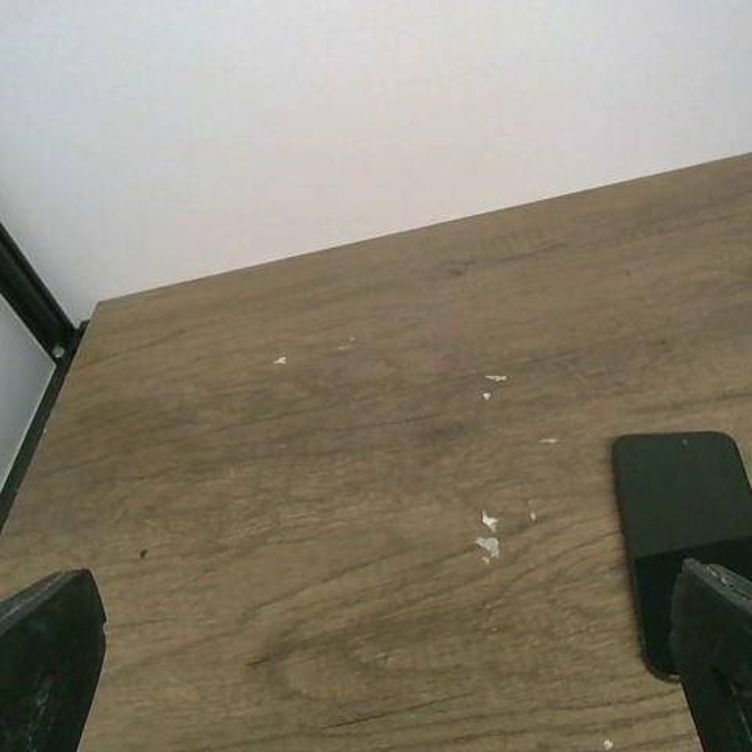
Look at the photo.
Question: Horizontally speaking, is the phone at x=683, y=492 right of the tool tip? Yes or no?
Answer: yes

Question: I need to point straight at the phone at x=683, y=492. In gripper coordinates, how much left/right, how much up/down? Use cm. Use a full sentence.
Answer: The in-plane displacement from the gripper axis to the phone at x=683, y=492 amounts to 17.3 centimetres to the right and 13.4 centimetres down.

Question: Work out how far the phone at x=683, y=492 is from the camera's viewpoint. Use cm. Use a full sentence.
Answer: The depth at the phone at x=683, y=492 is 35.2 centimetres.

